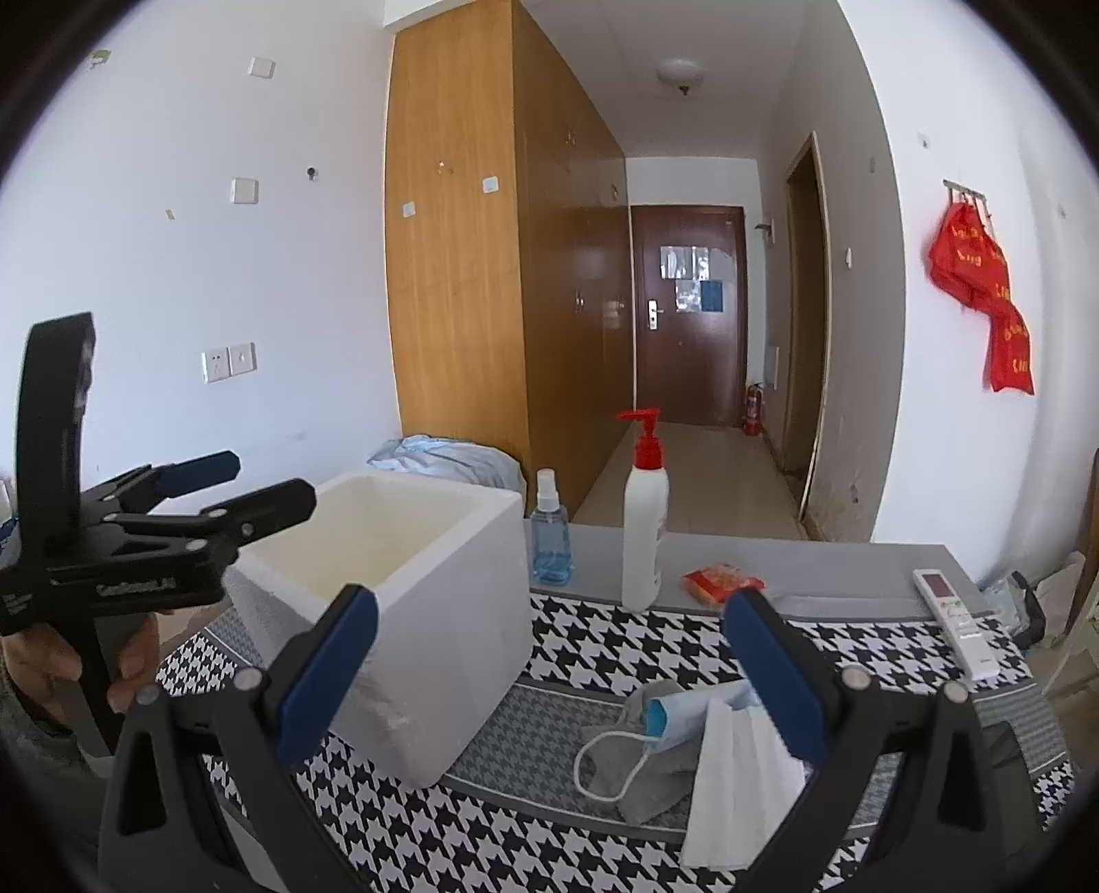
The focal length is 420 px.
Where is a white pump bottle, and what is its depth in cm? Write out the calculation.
Pixel: (644, 523)
Endpoints: (623, 510), (668, 509)
Apparent span = √((668 − 623)² + (510 − 509)²) = 45 px
True span ≈ 4.1 cm
Distance = focal length × true span / apparent span = 420 × 4.1 / 45 = 38.3 cm
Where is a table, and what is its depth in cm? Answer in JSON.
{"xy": [859, 571], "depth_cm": 40.7}
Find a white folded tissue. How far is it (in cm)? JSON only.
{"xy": [739, 790], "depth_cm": 18.5}
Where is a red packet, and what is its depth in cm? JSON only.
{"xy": [722, 581], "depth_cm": 40.0}
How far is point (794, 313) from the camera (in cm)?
219.2
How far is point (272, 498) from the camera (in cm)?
14.0
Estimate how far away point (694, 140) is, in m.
2.537
